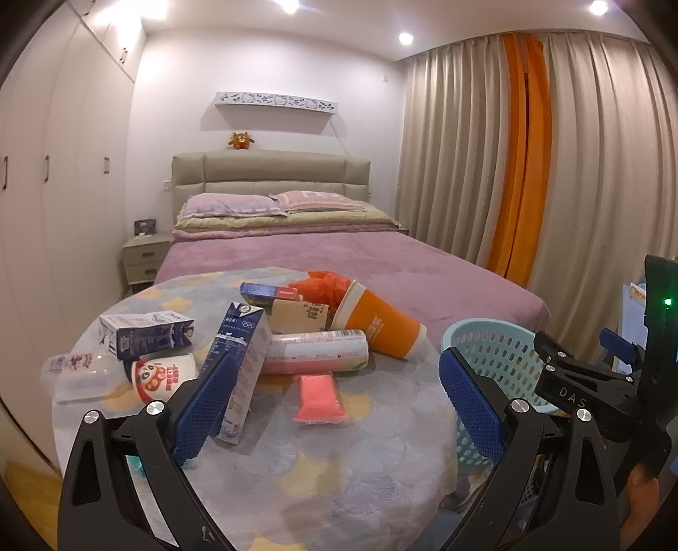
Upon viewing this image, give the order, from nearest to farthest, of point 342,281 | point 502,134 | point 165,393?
point 165,393
point 342,281
point 502,134

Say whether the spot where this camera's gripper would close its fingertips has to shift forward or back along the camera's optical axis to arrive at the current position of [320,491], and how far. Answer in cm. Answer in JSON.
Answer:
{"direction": "forward", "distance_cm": 3.9}

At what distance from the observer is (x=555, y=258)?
4.555ft

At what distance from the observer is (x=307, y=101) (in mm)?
2081

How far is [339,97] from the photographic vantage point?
2258mm

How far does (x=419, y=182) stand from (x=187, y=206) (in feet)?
7.266

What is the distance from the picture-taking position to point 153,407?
2.41 inches

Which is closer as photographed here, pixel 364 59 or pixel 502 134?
pixel 502 134

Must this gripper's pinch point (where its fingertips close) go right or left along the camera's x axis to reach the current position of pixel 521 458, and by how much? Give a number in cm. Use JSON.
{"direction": "right", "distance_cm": 5.0}

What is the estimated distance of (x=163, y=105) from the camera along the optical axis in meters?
1.563

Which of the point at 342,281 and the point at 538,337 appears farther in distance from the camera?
the point at 342,281

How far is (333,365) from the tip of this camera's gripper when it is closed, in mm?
174

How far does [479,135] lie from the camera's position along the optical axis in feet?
5.867

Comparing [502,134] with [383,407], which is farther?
[502,134]

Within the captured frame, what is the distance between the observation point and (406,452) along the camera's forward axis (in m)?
0.213

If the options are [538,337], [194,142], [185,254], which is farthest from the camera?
[194,142]

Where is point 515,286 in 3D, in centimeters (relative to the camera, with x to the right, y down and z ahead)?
(96.4, 2.9, 120.7)

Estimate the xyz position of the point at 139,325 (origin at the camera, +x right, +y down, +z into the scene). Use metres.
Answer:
(-0.228, 0.050, 0.229)

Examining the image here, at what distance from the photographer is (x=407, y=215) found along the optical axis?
2.812 metres

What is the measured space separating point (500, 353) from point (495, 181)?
1.809 m

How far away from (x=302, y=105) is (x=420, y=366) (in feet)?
8.378

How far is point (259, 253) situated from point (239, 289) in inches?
35.12

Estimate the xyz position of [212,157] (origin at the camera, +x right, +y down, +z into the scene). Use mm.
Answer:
(-1089, -1063, 1861)

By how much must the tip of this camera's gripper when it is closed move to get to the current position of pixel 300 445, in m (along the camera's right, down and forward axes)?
(-0.038, 0.124, 0.084)

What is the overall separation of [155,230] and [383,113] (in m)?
2.711

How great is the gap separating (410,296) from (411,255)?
0.577 metres

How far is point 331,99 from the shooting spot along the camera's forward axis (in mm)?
2231
